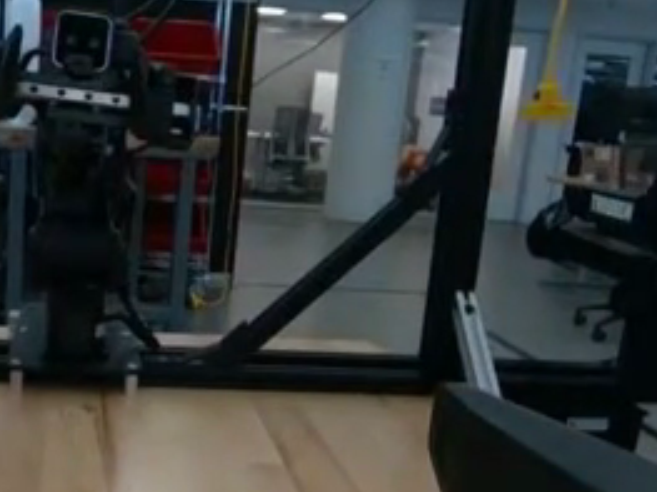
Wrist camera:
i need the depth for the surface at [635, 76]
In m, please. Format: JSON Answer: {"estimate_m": 5.51}
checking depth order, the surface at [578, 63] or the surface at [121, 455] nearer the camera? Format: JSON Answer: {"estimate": "surface at [121, 455]"}
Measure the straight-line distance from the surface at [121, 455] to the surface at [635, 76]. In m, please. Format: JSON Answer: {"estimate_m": 5.43}
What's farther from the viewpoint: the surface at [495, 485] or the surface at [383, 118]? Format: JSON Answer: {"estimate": "surface at [383, 118]"}
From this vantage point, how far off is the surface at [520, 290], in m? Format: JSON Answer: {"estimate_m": 4.78}
